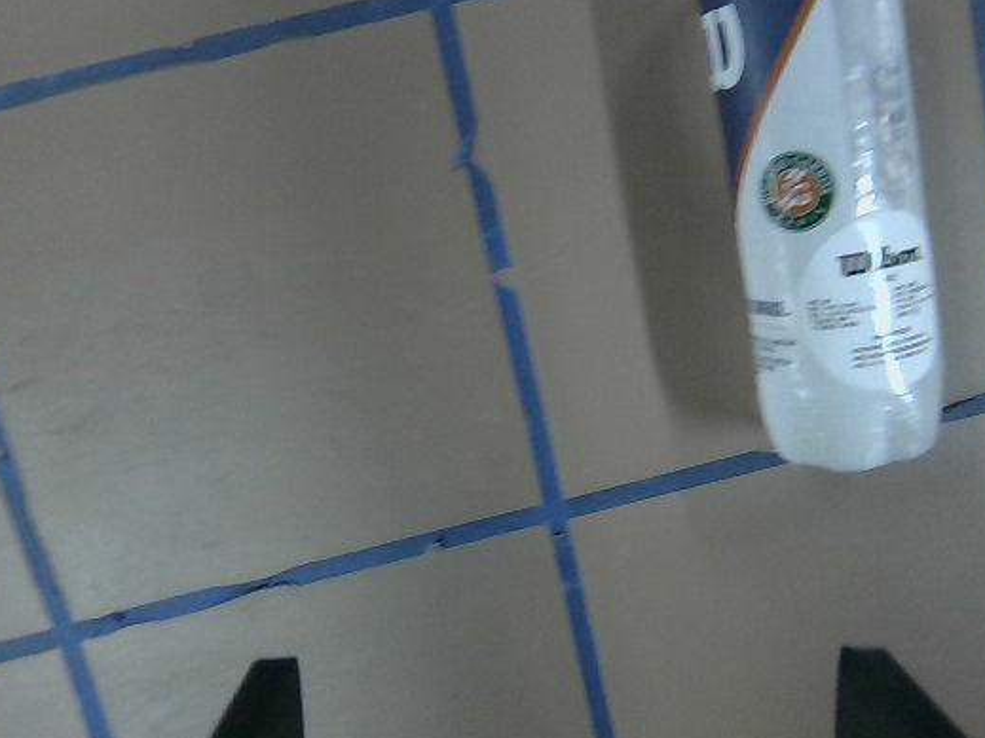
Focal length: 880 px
gap fingertips the can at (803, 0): 10.4 inches.
